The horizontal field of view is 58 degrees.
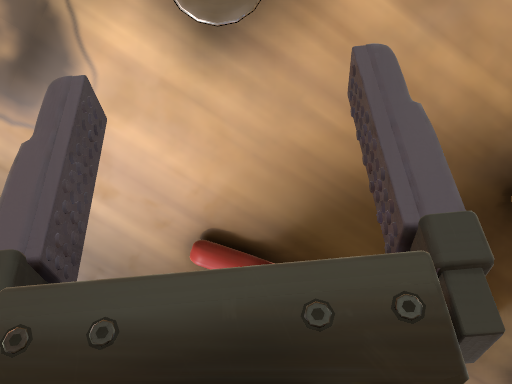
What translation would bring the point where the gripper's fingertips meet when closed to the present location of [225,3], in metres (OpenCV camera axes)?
(0.000, -0.030, 0.019)

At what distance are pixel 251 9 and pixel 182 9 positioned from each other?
0.072 feet

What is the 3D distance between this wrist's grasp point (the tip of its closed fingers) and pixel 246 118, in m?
0.093

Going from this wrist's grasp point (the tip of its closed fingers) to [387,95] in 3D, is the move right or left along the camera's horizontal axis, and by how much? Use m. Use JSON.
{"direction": "right", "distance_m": 0.039}

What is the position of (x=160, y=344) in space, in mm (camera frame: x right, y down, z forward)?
(-14, 22, 66)

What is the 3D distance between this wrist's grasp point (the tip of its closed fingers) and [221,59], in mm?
88

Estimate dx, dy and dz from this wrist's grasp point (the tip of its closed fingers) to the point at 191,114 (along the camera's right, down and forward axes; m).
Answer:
(-0.021, -0.007, 0.092)

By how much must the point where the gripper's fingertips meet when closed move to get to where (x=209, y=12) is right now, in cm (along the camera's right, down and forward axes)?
(-0.5, -2.7, 2.0)

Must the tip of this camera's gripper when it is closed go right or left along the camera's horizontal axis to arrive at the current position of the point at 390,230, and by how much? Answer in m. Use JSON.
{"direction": "right", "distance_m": 0.037}

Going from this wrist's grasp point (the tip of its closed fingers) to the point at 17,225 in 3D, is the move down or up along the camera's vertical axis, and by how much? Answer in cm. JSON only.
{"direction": "down", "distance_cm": 3.6}

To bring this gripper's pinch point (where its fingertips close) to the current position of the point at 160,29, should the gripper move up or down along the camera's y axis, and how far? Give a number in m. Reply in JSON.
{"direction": "up", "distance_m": 0.042}

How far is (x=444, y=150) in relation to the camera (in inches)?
8.91

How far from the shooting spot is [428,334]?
0.064 metres

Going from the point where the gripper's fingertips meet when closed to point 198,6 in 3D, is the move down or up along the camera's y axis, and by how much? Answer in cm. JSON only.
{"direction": "up", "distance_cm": 2.9}

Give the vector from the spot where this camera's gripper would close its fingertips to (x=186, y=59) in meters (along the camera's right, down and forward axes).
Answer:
(-0.022, -0.030, 0.082)

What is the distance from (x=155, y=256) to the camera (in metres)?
0.251

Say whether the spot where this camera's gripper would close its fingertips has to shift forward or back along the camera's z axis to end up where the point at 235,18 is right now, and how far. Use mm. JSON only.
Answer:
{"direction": "forward", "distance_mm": 21}

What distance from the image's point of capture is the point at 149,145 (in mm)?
225
